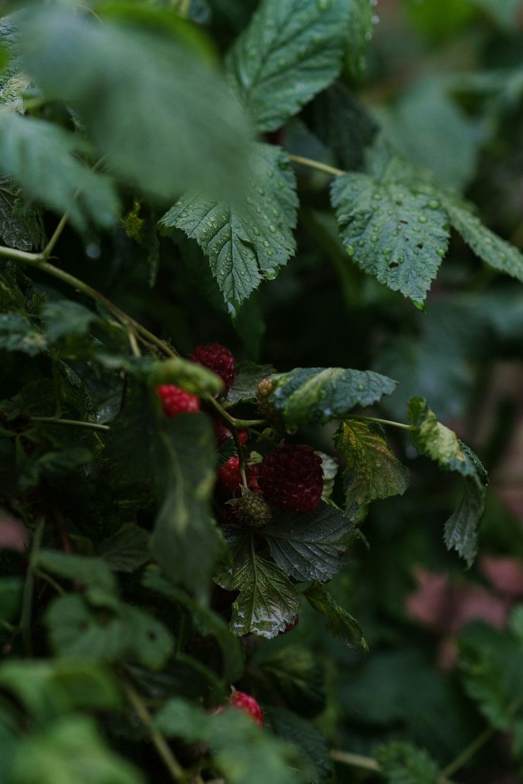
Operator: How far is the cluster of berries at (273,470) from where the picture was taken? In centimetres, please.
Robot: 34.7
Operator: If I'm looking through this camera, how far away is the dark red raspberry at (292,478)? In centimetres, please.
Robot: 34.3
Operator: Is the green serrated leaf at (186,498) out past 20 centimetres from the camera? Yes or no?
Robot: yes
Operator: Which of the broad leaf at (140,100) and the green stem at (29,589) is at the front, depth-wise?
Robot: broad leaf
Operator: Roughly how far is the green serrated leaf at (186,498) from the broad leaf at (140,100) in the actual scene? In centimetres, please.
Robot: 10.2
